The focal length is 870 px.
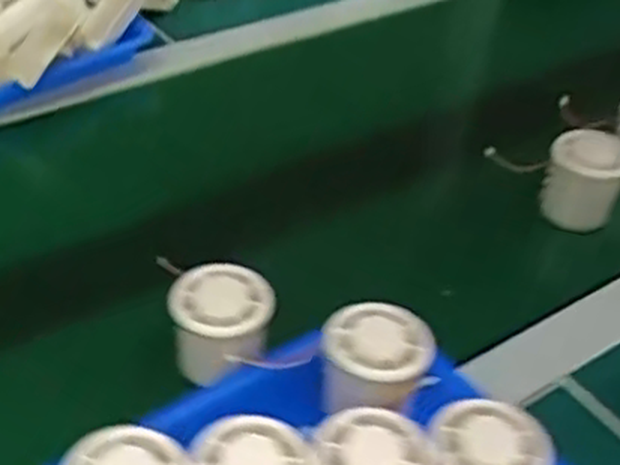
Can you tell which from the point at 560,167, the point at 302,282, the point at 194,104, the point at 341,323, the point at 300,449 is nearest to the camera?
the point at 300,449

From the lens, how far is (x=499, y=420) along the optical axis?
1.476ft

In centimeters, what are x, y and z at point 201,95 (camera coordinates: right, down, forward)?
(-11.0, -14.0, 87.7)

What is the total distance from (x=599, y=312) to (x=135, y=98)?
48.9cm

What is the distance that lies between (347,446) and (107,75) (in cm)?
51.9

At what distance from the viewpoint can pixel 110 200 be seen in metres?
0.920

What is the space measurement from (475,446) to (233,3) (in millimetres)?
616

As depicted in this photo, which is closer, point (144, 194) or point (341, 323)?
point (341, 323)

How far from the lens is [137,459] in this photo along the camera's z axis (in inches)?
16.08

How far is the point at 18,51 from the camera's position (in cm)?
69.3

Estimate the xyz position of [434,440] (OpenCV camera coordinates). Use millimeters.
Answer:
(62, 104, 436)

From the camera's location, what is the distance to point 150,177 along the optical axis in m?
0.909

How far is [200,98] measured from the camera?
2.857 feet

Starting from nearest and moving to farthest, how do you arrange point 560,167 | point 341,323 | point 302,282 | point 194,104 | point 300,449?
point 300,449 → point 341,323 → point 560,167 → point 194,104 → point 302,282

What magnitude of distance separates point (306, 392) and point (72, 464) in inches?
6.58

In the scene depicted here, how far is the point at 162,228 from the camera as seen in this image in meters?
0.945

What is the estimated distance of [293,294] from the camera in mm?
987

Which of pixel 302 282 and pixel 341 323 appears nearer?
pixel 341 323

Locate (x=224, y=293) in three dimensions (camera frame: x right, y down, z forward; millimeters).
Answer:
(-51, 36, 515)

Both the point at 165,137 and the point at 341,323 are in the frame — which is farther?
the point at 165,137

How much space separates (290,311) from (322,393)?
0.486m

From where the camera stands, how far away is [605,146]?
2.230 feet

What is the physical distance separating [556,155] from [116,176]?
1.491 feet
